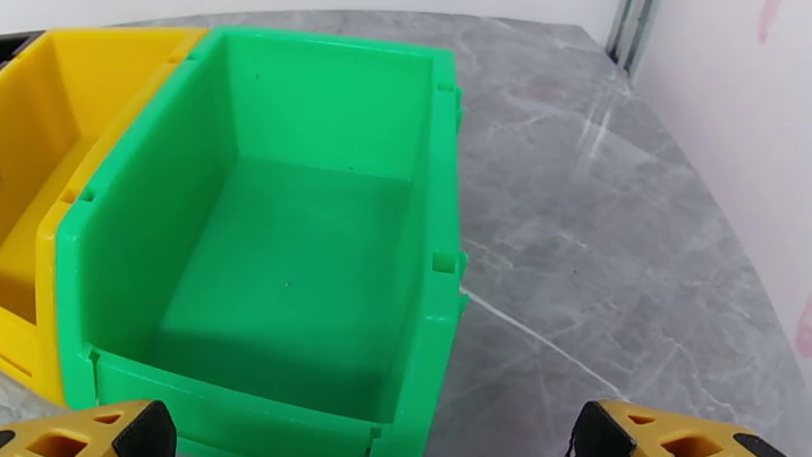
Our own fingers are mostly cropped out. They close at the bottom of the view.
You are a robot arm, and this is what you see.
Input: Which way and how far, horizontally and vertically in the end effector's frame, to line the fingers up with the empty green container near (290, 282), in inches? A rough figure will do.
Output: Left: 1 in / down: 2 in.
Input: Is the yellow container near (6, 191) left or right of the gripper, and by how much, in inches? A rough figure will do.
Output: Left: 8 in.
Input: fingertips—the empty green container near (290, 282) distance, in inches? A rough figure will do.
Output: 5 in.
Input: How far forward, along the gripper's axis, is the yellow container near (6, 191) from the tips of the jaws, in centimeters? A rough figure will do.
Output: 13 cm.
